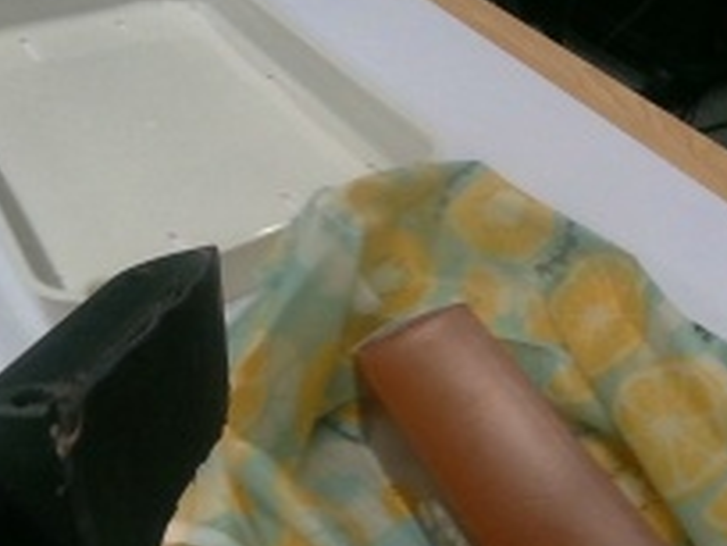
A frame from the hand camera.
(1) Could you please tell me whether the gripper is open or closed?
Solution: It looks open.
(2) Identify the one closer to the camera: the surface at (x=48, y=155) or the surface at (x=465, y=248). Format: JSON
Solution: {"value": "surface at (x=465, y=248)"}
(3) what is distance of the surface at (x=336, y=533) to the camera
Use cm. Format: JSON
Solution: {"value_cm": 20.5}
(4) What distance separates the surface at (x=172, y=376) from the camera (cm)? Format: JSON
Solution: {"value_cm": 8.3}
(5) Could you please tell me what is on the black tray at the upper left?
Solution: The tray at the upper left is actually off-white rather than black, and it looks empty.
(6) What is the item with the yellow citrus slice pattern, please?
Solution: A piece of cloth.
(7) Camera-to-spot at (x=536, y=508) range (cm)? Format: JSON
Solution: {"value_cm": 23.4}
